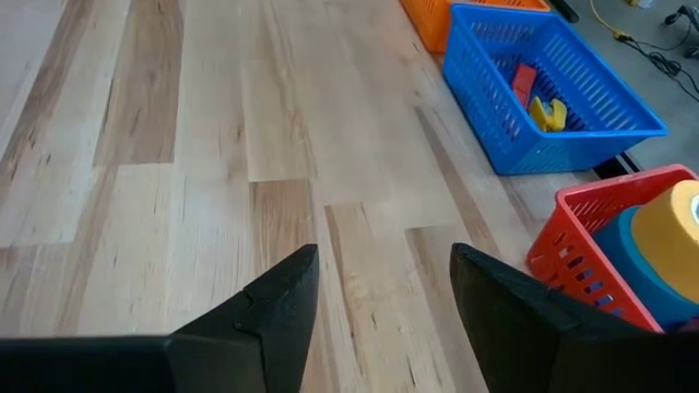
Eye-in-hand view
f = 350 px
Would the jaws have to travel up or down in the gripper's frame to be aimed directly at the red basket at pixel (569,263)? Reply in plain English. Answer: Shift down.
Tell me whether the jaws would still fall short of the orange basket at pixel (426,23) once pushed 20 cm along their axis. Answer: Yes
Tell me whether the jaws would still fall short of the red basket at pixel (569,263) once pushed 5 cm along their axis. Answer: Yes
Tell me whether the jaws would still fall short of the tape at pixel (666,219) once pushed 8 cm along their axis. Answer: No
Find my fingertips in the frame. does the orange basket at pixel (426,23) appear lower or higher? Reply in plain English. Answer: The orange basket at pixel (426,23) is higher in the frame.
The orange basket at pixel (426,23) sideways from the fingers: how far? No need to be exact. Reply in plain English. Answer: It comes to 6 cm right.
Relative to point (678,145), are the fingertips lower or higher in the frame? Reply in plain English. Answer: In the frame, the fingertips appear lower than point (678,145).
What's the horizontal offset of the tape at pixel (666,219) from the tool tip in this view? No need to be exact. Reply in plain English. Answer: My estimate is 14 cm right.
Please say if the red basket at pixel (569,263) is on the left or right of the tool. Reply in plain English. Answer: My answer: right.
